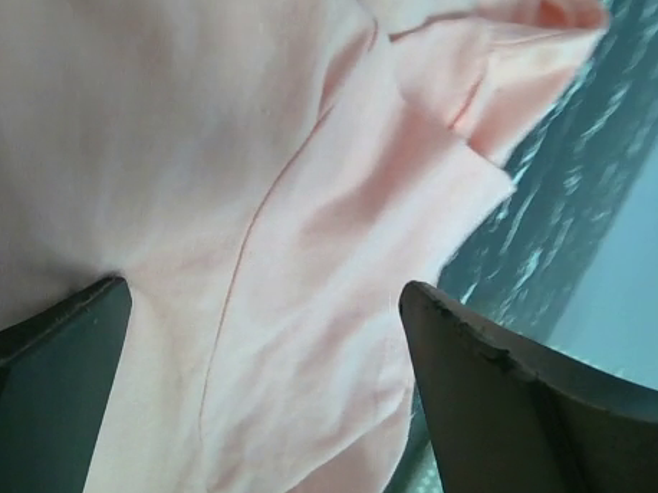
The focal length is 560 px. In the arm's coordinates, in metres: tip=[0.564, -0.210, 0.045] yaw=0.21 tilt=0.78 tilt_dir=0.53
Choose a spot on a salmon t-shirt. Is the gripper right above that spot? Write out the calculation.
Salmon t-shirt: pixel (256, 81)
Going straight down, the gripper lands at: (216, 251)
Offset right in the picture ≈ 0.016 m
Offset up in the picture ≈ 0.047 m
Picture right, in the arm's axes = (cos(yaw), sin(yaw)) = (cos(0.21), sin(0.21)) = (0.978, 0.208)
Picture up, in the arm's axes = (-sin(yaw), cos(yaw)) = (-0.208, 0.978)
Move = offset right * picture right + offset up * picture up = 0.016 * (0.978, 0.208) + 0.047 * (-0.208, 0.978) = (0.006, 0.049) m
Target = tip + move = (0.564, -0.210) + (0.006, 0.049) = (0.570, -0.161) m
Length of the move = sqrt(0.006^2 + 0.049^2) = 0.049 m
Lined up (within 0.02 m)? 0.049 >= 0.02, so no
